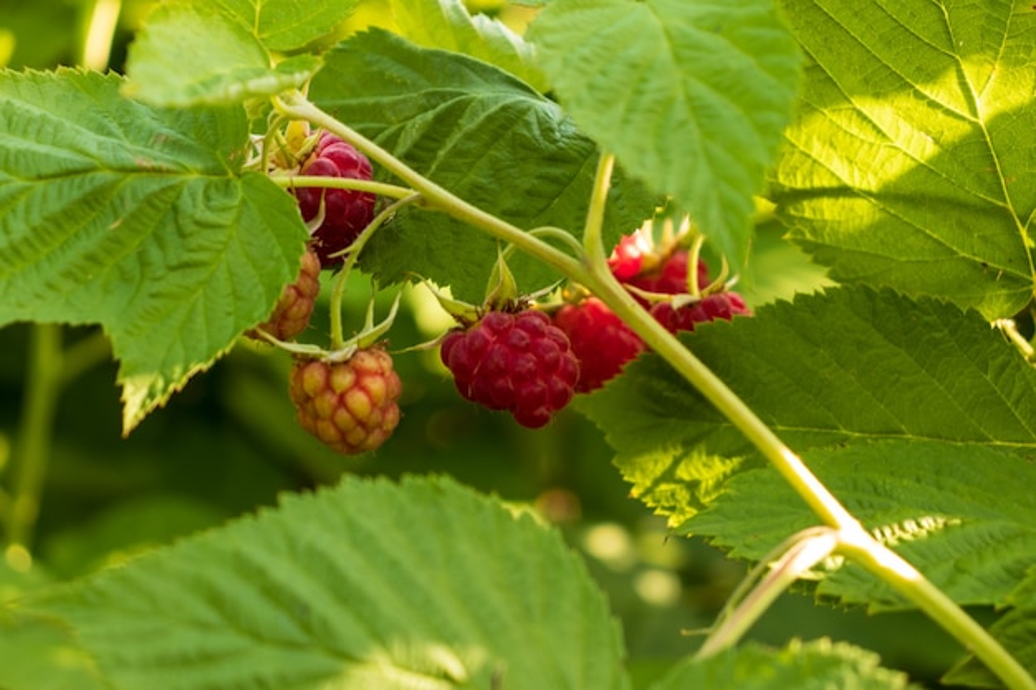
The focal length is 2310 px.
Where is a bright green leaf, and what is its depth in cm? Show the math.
Pixel: (465, 158)
Opposite edges: (330, 55), (614, 240)
Apparent size = √((614 - 330)² + (240 - 55)²) = 339 px
Actual size ≈ 4.8 cm
Depth = focal length · actual size / apparent size = 2310 · 4.8 / 339 = 32.7 cm
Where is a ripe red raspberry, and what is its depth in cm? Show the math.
Pixel: (513, 364)
Opposite edges: (442, 341), (575, 386)
Apparent size = √((575 - 442)² + (386 - 341)²) = 140 px
Actual size ≈ 1.9 cm
Depth = focal length · actual size / apparent size = 2310 · 1.9 / 140 = 31.4 cm
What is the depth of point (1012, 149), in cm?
32.1
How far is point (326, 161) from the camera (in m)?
0.310
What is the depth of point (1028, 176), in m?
0.322
